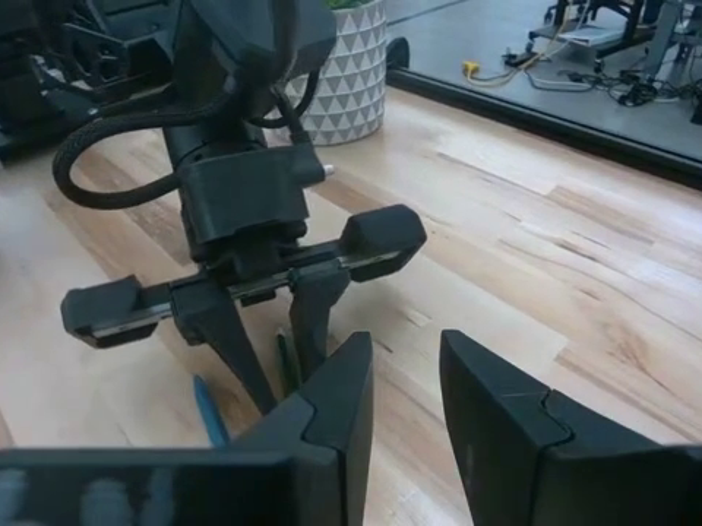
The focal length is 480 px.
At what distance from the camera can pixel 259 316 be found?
0.312 meters

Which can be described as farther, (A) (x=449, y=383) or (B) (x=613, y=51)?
(B) (x=613, y=51)

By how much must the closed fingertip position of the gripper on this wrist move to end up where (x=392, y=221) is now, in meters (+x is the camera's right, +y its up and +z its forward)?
(0.011, 0.043, 0.169)

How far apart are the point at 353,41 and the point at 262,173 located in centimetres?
26.5

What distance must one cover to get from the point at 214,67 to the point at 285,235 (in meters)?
0.092

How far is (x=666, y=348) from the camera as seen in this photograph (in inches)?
10.82

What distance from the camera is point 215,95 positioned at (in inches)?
9.66

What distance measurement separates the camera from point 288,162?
221mm

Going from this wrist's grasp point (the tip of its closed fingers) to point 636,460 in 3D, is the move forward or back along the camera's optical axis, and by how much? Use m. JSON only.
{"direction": "back", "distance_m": 0.067}

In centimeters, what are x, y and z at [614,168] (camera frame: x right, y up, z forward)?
(24.4, 8.7, 43.1)

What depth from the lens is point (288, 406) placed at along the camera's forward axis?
0.069 meters

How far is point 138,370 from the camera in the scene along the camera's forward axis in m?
0.282

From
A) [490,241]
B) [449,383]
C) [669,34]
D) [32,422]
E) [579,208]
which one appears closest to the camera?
[449,383]

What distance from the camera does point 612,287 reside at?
1.037 feet

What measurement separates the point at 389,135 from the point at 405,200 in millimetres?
127

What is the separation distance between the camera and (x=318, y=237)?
1.224ft

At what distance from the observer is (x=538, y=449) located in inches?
2.35

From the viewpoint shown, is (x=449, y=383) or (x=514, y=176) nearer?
(x=449, y=383)

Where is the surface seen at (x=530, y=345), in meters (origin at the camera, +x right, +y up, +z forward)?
(0.108, -0.050, 0.282)

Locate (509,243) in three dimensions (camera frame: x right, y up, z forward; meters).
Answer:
(0.120, 0.015, 0.357)

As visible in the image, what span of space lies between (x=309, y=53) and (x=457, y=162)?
25.8 centimetres

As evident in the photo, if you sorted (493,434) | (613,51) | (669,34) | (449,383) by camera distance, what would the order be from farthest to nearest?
(613,51), (669,34), (449,383), (493,434)

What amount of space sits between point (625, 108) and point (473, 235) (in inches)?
106.32

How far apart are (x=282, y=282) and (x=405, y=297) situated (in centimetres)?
9.2

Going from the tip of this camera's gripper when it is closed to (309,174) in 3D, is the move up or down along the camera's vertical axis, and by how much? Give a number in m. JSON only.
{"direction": "up", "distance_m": 0.060}

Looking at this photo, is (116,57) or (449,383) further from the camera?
(116,57)

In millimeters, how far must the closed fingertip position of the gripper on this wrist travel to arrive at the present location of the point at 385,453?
148
